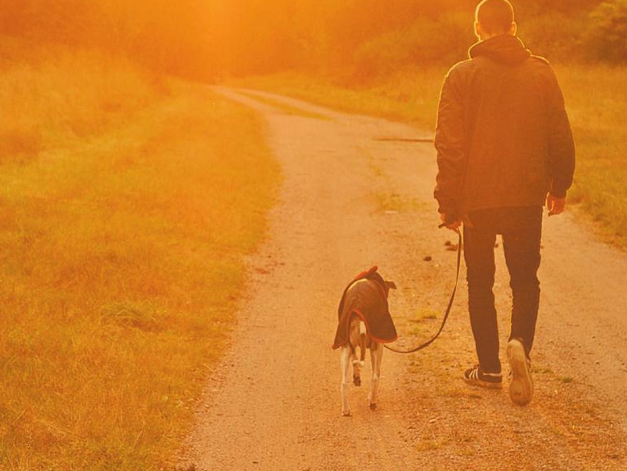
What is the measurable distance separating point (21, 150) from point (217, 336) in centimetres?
908

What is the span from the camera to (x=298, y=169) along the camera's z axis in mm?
16421

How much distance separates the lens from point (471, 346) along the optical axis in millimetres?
6817

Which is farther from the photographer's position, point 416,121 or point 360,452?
point 416,121

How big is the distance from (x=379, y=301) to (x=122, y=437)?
175 cm

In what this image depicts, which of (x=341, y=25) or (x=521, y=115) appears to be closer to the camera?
(x=521, y=115)

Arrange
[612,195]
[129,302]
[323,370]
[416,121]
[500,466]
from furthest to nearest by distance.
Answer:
[416,121], [612,195], [129,302], [323,370], [500,466]

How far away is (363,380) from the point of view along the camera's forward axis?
19.7 ft

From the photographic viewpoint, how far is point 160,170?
13.8 m

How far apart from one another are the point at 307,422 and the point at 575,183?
961 cm

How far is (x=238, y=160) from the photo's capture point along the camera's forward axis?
1623 cm

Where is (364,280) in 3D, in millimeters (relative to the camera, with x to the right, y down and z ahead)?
(327, 291, 5535)

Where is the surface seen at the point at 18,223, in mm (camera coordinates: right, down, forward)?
(-3328, -136, 9694)

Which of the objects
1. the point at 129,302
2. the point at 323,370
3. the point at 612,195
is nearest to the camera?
the point at 323,370

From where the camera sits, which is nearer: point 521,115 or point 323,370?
point 521,115

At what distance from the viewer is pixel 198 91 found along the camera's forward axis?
117 feet

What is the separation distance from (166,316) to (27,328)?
1.23 meters

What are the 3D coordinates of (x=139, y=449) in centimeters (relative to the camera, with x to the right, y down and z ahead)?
(-97, 119, 480)

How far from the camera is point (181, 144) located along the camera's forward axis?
1715cm

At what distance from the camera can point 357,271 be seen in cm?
926

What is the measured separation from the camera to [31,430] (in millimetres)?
4937

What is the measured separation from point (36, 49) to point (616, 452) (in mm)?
27168

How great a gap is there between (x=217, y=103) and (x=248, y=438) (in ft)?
84.0
